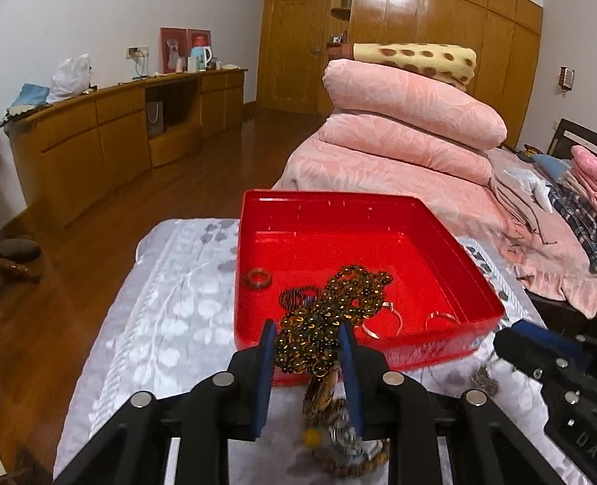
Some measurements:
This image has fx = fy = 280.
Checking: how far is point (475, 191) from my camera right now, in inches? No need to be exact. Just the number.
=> 31
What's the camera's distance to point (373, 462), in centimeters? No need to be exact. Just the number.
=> 15
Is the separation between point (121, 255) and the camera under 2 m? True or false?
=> true
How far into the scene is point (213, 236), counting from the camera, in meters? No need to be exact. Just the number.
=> 0.37
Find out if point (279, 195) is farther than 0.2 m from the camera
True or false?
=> true
